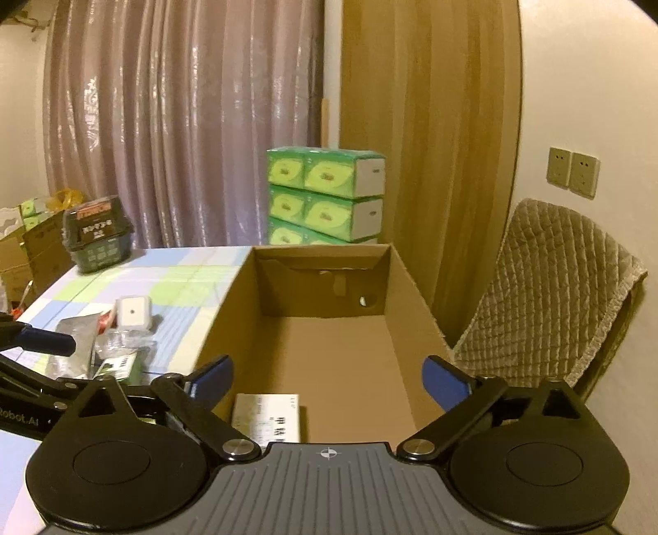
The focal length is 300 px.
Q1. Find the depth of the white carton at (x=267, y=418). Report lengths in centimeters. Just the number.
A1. 30.5

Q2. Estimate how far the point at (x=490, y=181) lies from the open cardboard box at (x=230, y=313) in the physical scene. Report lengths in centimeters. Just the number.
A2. 75.6

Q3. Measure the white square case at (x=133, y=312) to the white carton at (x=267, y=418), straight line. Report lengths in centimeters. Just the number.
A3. 32.2

